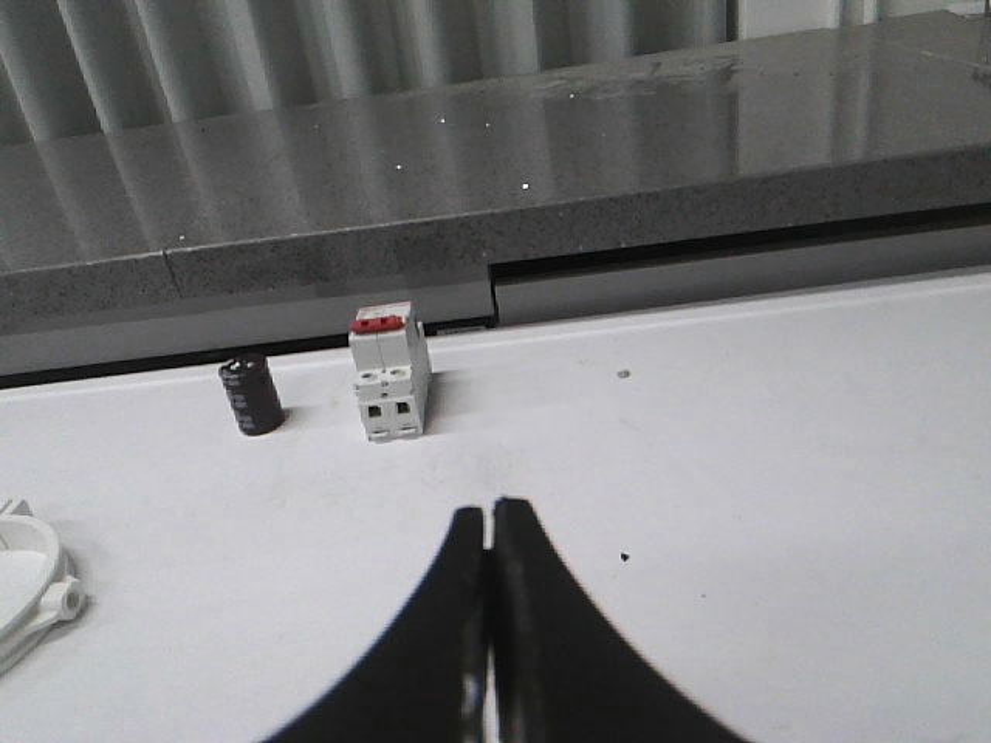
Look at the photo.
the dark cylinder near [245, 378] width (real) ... 2.8 centimeters.
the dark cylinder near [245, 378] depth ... 48.2 centimeters.
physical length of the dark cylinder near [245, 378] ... 5.3 centimeters.
